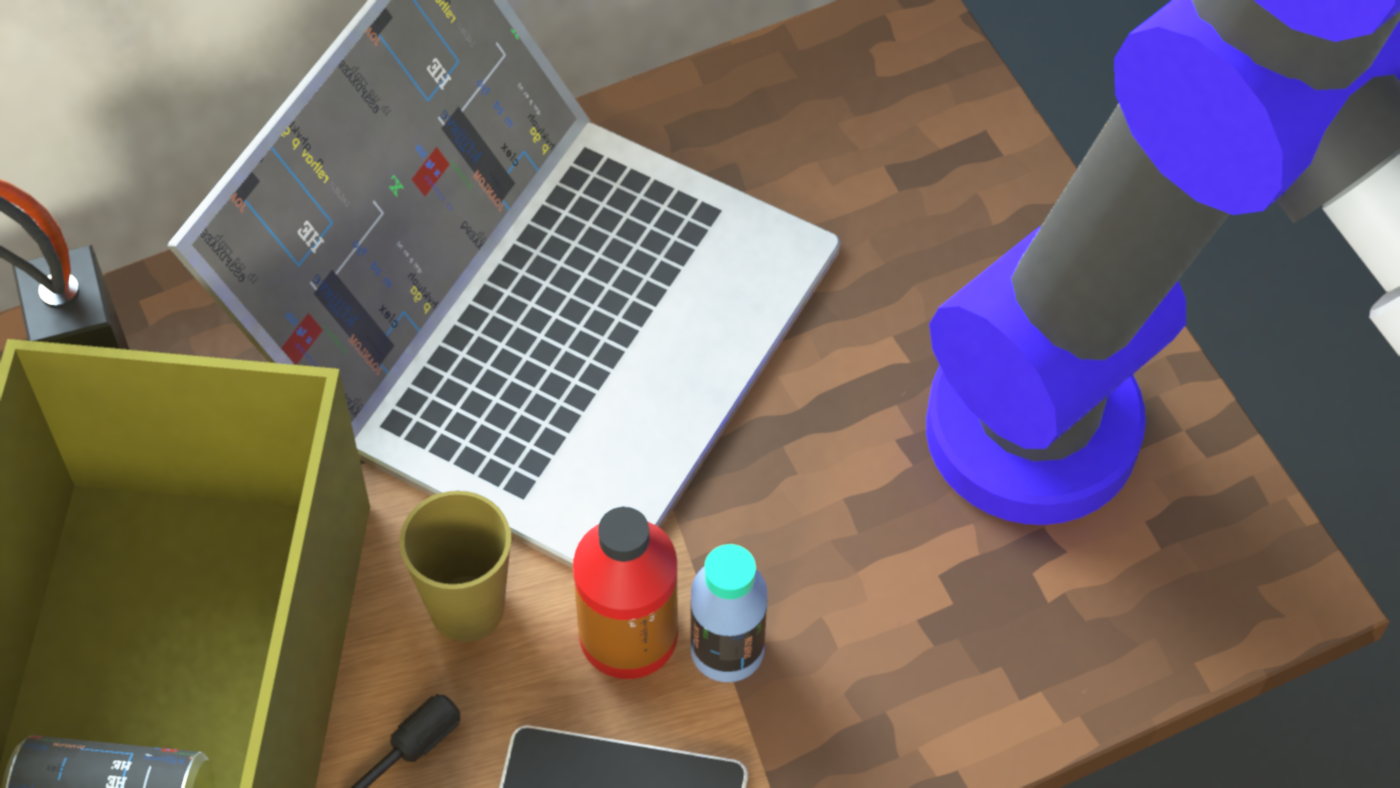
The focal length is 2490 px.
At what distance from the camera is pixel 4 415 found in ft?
4.82

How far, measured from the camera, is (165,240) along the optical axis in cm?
190.0

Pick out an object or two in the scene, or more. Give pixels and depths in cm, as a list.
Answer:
- screwdriver (417,735): 150.8 cm

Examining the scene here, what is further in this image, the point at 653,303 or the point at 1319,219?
the point at 1319,219

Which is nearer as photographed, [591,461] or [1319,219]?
[591,461]

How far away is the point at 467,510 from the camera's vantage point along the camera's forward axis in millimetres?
1526

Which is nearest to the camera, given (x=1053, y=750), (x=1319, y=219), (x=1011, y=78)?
(x=1053, y=750)

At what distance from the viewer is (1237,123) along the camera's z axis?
3.871 ft

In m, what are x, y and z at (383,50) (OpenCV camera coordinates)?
(-0.207, -0.225, 1.625)

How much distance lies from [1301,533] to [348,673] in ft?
2.03

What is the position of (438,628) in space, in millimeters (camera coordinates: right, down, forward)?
(-164, 147, 1563)

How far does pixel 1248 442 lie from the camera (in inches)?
64.72

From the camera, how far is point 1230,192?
1.22 metres

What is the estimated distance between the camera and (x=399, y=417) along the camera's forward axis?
1635 mm

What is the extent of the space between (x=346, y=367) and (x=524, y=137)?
21.8 centimetres

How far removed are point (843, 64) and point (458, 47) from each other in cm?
29.9

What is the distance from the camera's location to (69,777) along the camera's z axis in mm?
1435

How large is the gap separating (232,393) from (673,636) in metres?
0.31
